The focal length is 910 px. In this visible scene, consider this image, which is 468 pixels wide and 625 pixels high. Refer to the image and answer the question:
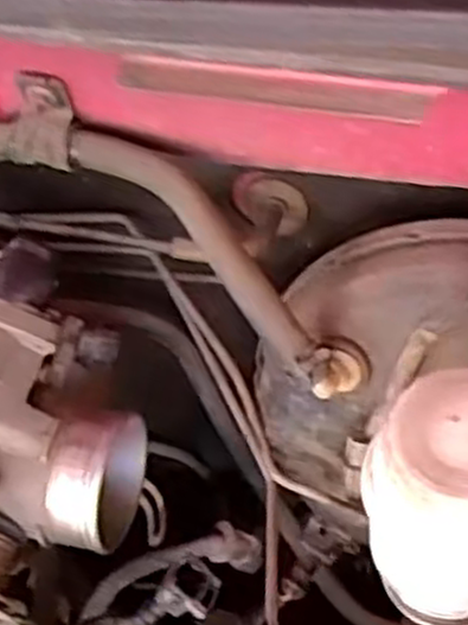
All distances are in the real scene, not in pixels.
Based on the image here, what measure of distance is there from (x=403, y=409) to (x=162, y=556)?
21.9 centimetres

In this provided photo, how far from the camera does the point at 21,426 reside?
1.211 ft

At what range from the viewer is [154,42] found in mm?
318

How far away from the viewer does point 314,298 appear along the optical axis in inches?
16.18

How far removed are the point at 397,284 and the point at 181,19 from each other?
0.146m

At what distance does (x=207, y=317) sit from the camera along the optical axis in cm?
46.4

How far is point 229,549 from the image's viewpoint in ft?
1.533

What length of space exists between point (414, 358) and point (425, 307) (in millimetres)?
23

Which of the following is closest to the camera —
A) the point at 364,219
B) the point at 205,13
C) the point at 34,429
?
the point at 205,13

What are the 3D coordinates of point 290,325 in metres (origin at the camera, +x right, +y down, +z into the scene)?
(0.024, 0.006, 0.385)

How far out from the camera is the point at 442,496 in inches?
10.32

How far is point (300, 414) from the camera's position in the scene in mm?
438

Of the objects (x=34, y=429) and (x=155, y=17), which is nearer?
(x=155, y=17)

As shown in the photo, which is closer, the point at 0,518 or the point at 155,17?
the point at 155,17

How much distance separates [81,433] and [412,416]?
0.503ft

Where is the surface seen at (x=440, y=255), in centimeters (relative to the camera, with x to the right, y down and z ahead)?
(8.9, -2.5, 38.9)

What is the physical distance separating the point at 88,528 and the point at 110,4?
0.204 meters

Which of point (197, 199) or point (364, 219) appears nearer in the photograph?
point (197, 199)

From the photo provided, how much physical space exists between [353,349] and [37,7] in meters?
0.190

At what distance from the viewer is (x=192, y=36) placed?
314mm

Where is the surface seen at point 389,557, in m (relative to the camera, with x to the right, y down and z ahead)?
(0.054, 0.085, 0.313)

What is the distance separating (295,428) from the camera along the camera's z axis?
44.5 cm

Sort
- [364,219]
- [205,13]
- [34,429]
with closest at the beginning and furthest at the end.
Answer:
1. [205,13]
2. [34,429]
3. [364,219]
